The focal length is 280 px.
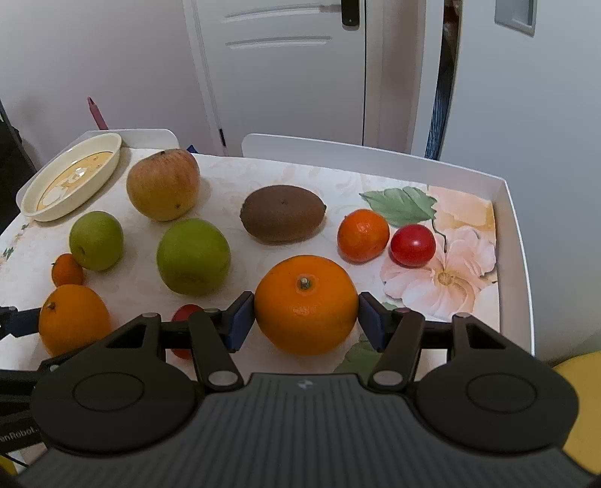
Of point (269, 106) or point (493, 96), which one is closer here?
point (493, 96)

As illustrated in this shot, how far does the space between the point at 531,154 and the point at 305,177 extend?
0.271m

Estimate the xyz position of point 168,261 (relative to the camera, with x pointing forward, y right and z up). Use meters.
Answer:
(0.168, -0.089, -0.020)

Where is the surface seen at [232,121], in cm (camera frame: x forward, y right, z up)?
(136.0, -37.5, 57.3)

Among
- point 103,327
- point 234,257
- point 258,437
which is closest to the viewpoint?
point 258,437

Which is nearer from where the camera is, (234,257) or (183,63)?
(234,257)

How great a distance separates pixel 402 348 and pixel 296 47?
119.4 centimetres

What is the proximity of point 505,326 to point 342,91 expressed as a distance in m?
1.108

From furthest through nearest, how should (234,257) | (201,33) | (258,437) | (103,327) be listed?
1. (201,33)
2. (234,257)
3. (103,327)
4. (258,437)

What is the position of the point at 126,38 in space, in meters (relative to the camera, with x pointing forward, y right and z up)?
(0.736, -0.698, 0.761)

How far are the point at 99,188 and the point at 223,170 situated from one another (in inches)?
7.39

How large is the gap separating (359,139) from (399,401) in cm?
124.6

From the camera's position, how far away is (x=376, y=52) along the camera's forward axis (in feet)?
2.865

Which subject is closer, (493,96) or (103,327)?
(103,327)

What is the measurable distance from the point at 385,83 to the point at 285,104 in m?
0.465

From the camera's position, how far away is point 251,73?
44.09 inches

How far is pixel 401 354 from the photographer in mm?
67

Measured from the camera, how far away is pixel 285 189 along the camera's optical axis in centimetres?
21.7

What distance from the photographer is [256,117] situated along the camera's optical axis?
129.5 cm

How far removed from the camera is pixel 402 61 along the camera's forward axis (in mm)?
864

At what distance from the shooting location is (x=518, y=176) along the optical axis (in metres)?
0.266

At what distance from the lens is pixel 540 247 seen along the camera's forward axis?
317 millimetres

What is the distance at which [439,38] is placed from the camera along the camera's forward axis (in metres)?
0.204
